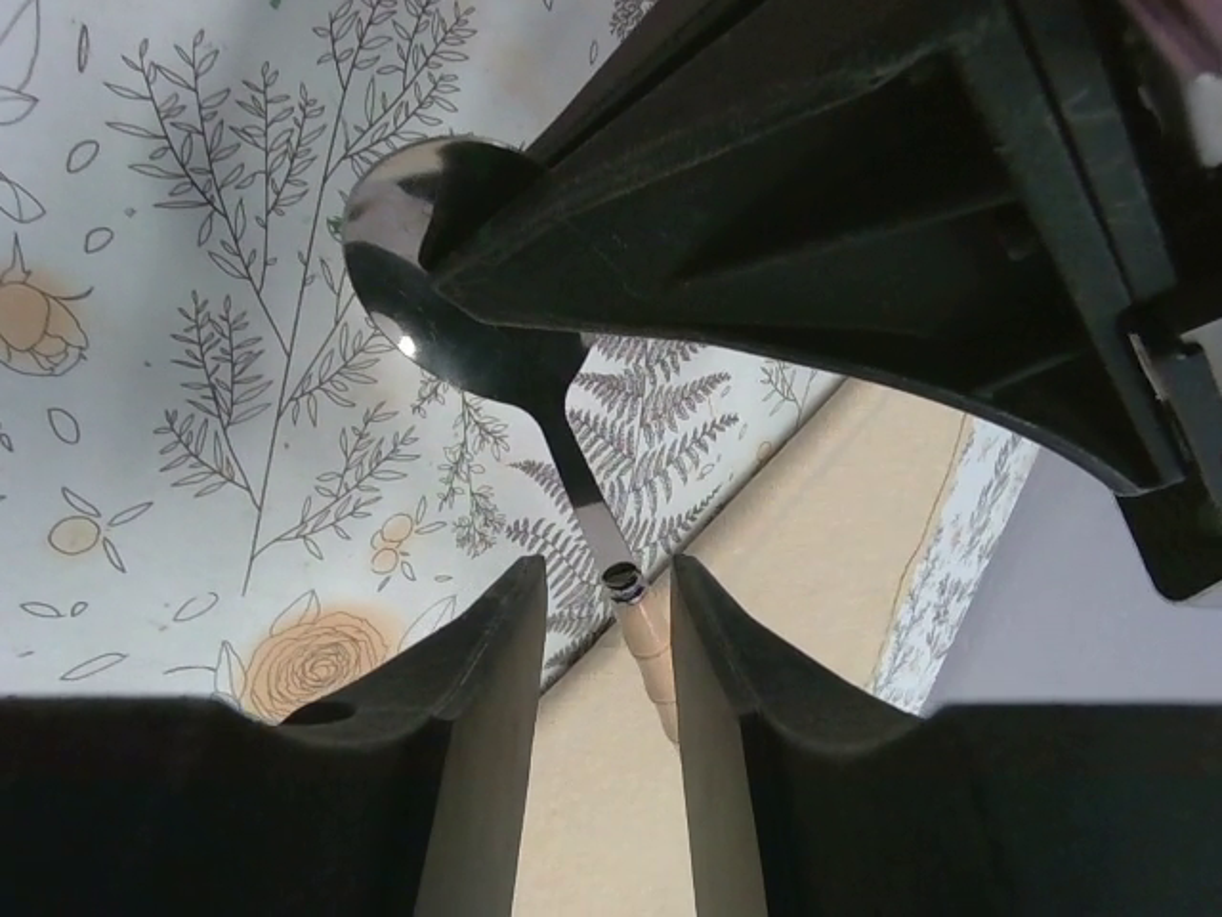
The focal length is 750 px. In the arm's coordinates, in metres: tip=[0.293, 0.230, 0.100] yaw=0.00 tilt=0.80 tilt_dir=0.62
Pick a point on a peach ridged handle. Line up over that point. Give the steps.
Peach ridged handle: pixel (642, 619)
Where the gripper would land: (593, 555)
Gap right in the picture ≈ 0.007 m
Gap up in the picture ≈ -0.014 m
Picture right, in the arm's axes = (cos(yaw), sin(yaw)) = (cos(0.00), sin(0.00)) = (1.000, 0.000)
Picture up, in the arm's axes = (-sin(yaw), cos(yaw)) = (0.000, 1.000)
Move = gap right * picture right + gap up * picture up = 0.007 * (1.000, 0.000) + (-0.014) * (0.000, 1.000) = (0.007, -0.014) m
Goal = tip + move = (0.293, 0.230) + (0.007, -0.014) = (0.300, 0.216) m
Length of the move = sqrt(0.007^2 + (-0.014)^2) = 0.016 m
Lined up before the move (within 0.02 m)? 0.016 < 0.02, so yes
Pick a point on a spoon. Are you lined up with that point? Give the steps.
Spoon: pixel (434, 190)
Where the gripper would land: (593, 555)
Gap right in the picture ≈ -0.025 m
Gap up in the picture ≈ 0.071 m
Picture right, in the arm's axes = (cos(yaw), sin(yaw)) = (cos(0.00), sin(0.00)) = (1.000, 0.000)
Picture up, in the arm's axes = (-sin(yaw), cos(yaw)) = (0.000, 1.000)
Move = gap right * picture right + gap up * picture up = -0.025 * (1.000, 0.000) + 0.071 * (0.000, 1.000) = (-0.025, 0.071) m
Goal = tip + move = (0.293, 0.230) + (-0.025, 0.071) = (0.268, 0.301) m
Length of the move = sqrt((-0.025)^2 + 0.071^2) = 0.075 m
Lined up (within 0.02 m)? 0.075 >= 0.02, so no
